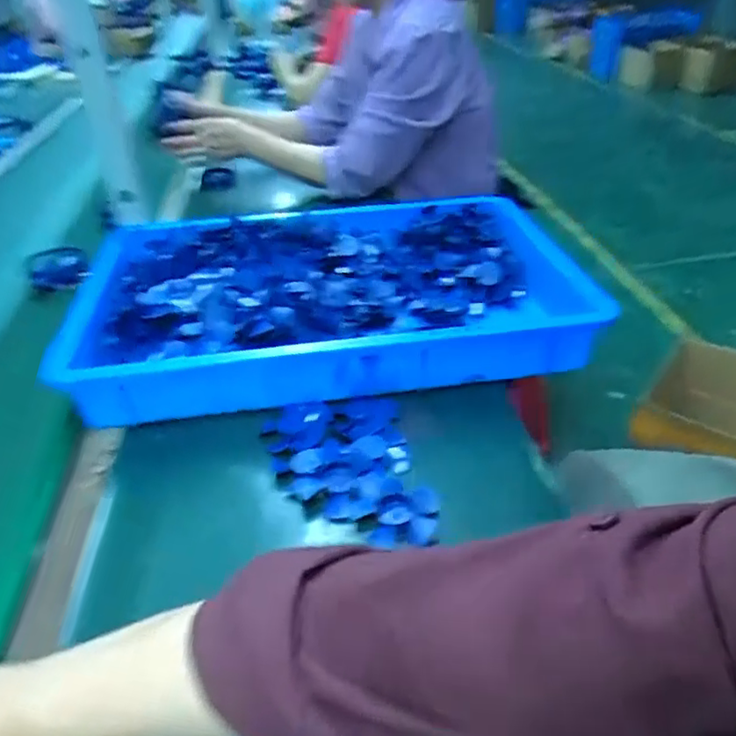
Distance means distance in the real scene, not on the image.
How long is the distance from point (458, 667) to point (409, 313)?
517 millimetres

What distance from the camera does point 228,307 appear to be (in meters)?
0.720

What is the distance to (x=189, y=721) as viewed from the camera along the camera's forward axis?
0.324m

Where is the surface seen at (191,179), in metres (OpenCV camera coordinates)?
(-0.366, -0.389, 1.261)

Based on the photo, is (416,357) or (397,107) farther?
(397,107)

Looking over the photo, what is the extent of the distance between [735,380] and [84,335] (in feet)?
4.885

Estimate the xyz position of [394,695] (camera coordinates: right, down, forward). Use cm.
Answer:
(1.2, 14.3, 26.7)

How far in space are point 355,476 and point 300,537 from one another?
0.231 ft

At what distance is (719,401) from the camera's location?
1.511m

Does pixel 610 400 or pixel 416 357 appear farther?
pixel 610 400

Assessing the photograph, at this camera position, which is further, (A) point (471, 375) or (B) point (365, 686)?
(A) point (471, 375)

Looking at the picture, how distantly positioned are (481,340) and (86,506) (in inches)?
15.95

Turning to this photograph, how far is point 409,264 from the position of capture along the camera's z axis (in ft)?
2.720

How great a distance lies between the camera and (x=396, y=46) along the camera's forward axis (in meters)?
1.008

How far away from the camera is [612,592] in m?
0.224

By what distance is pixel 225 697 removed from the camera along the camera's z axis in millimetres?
297

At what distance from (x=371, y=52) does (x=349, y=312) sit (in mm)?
606

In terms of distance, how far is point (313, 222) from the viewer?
0.865 m

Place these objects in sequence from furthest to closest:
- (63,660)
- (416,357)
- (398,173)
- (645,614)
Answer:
(398,173) → (416,357) → (63,660) → (645,614)

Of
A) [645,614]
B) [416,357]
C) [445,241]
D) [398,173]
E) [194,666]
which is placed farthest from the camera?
[398,173]

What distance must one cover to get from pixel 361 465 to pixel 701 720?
1.199 ft

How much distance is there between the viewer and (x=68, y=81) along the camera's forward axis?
2449 millimetres

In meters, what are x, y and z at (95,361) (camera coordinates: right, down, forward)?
(-0.301, -0.007, 0.673)
